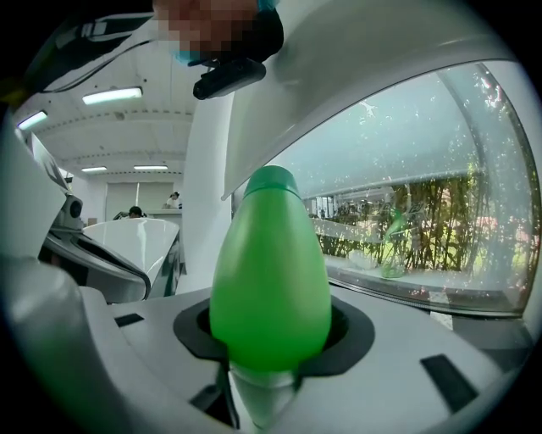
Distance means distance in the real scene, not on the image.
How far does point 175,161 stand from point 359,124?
5138 mm

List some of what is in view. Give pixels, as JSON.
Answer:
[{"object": "cleaner bottle", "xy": [271, 272]}, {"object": "window", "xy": [423, 213]}]

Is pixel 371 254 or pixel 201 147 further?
pixel 201 147

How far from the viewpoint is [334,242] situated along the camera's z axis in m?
0.52

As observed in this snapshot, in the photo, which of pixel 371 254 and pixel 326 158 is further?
pixel 326 158

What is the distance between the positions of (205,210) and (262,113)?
1.463 feet

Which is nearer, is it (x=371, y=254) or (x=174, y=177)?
(x=371, y=254)

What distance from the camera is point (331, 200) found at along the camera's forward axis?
1.732 feet

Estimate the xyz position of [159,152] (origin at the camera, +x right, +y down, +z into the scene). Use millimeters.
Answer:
(-3735, -2146, 3138)

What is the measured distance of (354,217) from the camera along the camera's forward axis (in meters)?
0.44

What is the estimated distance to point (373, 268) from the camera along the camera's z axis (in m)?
0.35

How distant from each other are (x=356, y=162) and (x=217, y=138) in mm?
649

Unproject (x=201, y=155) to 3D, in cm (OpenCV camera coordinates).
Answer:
(-33.5, -29.2, 52.8)

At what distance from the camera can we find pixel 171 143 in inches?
113.20

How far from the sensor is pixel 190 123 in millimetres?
2221

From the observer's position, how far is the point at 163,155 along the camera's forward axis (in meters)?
3.27

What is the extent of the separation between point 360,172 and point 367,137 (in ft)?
0.46

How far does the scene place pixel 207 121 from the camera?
53.5 cm
